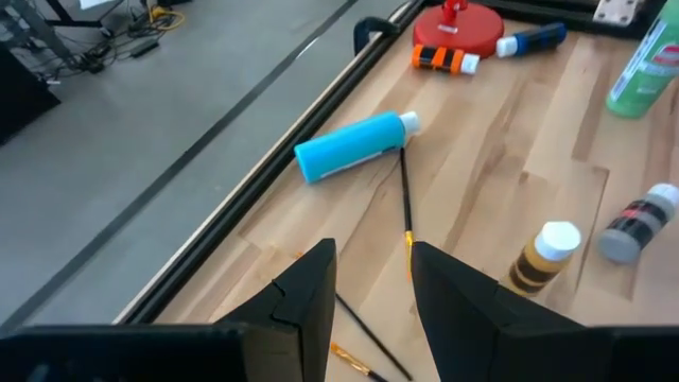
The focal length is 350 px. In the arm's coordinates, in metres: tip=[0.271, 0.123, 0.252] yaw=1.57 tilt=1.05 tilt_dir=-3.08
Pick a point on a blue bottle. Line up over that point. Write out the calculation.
Blue bottle: pixel (376, 136)
Going straight down, the gripper lands: below the image
Gap right in the image ≈ 0.011 m
Gap up in the image ≈ 0.273 m
Image right, in the arm's axes = (cos(yaw), sin(yaw)) = (cos(1.57), sin(1.57)) = (0.001, 1.000)
Image up, in the arm's axes = (-sin(yaw), cos(yaw)) = (-1.000, 0.001)
Move = gap right × image right + gap up × image up = 0.011 × (0.001, 1.000) + 0.273 × (-1.000, 0.001) = (-0.273, 0.011) m
New position = tip + move = (0.271, 0.123) + (-0.273, 0.011) = (-0.002, 0.134) m
Length of the move = √((-0.273)² + 0.011²) = 0.273 m
Lined up before the move (within 0.02 m)? 0.273 ≥ 0.02, so no
